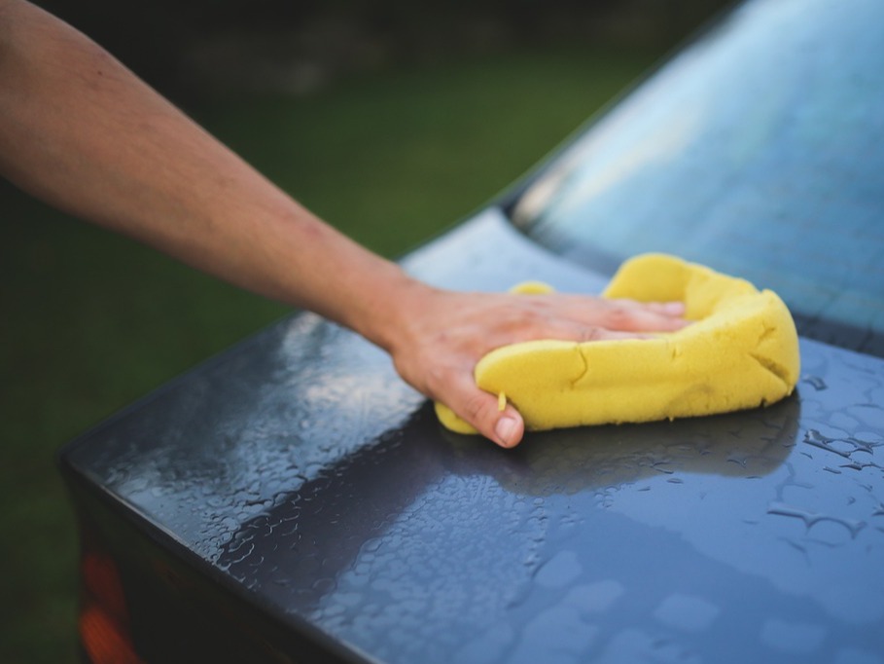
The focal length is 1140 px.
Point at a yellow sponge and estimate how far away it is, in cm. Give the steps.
Position in the image: (652, 368)
Endpoints: (436, 406), (795, 327)
Span in pixels = sqrt((795 - 436)^2 + (406 - 327)^2) = 368 px
Real span ≈ 20.5 cm
Depth = focal length * real span / span in pixels = 1140 * 20.5 / 368 = 63.5 cm
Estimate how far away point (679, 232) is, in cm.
80.5
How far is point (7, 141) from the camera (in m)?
0.68
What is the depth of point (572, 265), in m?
0.82
